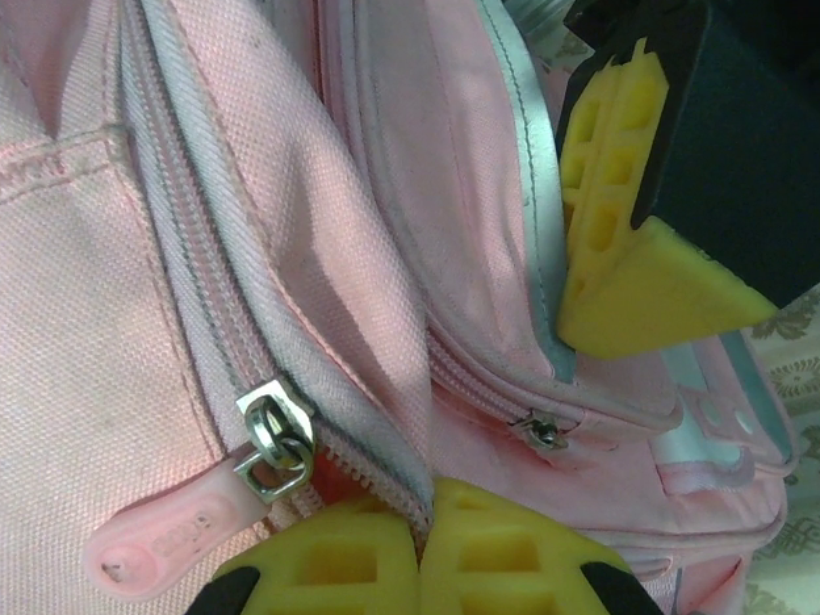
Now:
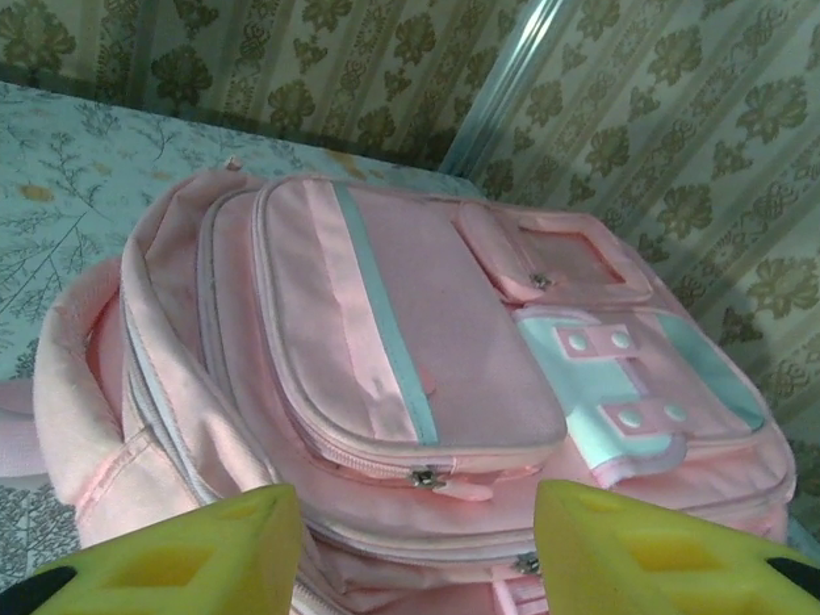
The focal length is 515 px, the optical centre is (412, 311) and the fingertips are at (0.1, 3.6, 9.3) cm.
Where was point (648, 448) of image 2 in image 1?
[724, 458]
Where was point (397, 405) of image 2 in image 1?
[523, 296]
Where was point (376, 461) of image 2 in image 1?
[490, 386]
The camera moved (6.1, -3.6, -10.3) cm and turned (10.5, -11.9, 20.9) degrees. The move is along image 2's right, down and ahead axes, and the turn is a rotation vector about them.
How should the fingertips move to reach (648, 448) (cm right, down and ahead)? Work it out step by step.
Same point in image 1: (724, 458)
Lens distortion: small
With the camera's turn undone = (724, 458) rotated by (-10.5, 11.9, -20.9) degrees = (980, 425)
Disparity in x = 980 − 648 = 332 px
Pixels from centre = 980 − 412 = 568 px
Depth = (focal length × move right − pixels from centre × move ahead) ÷ disparity = (515 × 6.1 − 568 × (-10.3)) ÷ 332 = (3141.5 − (-5850.4)) ÷ 332 = 8991.9 ÷ 332 = 27.1 cm
Right of the camera = (x − centre x) × depth ÷ focal length = (648 − 412) × 27.1 ÷ 515 = 12.4 cm
Down from the camera = (y − centre y) × depth ÷ focal length = (448 − 311) × 27.1 ÷ 515 = 7.2 cm
From the fingertips = (right, down, depth) − fingertips = (12.4, 7.2, 27.1) − (0.1, 3.6, 9.3) = (12.3, 3.6, 17.8) cm
Is that point where the fingertips would close? no
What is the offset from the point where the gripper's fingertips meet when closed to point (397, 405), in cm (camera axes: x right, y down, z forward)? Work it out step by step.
Same point in image 1: (523, 296)
Lens distortion: small
With the camera's turn undone = (523, 296) rotated by (-10.5, 11.9, -20.9) degrees = (644, 329)
Disparity in x = 644 − 397 = 247 px
Pixels from centre = 644 − 412 = 232 px
Depth = (focal length × move right − pixels from centre × move ahead) ÷ disparity = (515 × 6.1 − 232 × (-10.3)) ÷ 247 = (3141.5 − (-2389.6)) ÷ 247 = 5531.1 ÷ 247 = 22.4 cm
Right of the camera = (x − centre x) × depth ÷ focal length = (397 − 412) × 22.4 ÷ 515 = -0.7 cm
Down from the camera = (y − centre y) × depth ÷ focal length = (405 − 311) × 22.4 ÷ 515 = 4.1 cm
From the fingertips = (right, down, depth) − fingertips = (-0.7, 4.1, 22.4) − (0.1, 3.6, 9.3) = (-0.8, 0.5, 13.1) cm
Is that point where the fingertips would close? no
